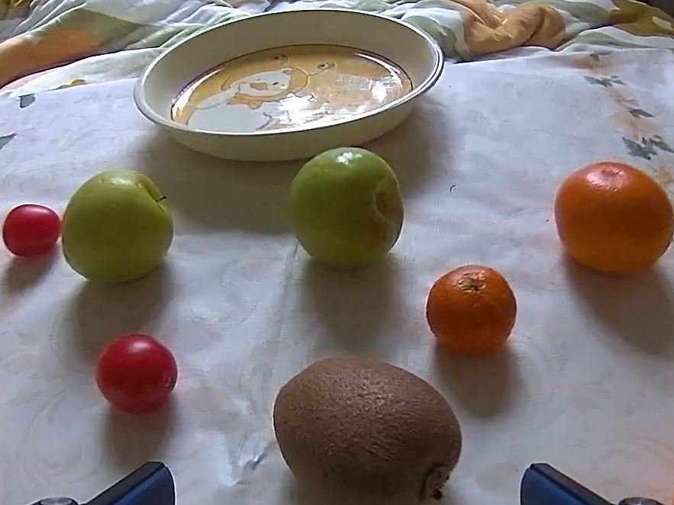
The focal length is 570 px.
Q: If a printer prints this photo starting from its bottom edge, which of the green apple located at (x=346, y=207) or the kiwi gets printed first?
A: the kiwi
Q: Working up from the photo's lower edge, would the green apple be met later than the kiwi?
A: yes
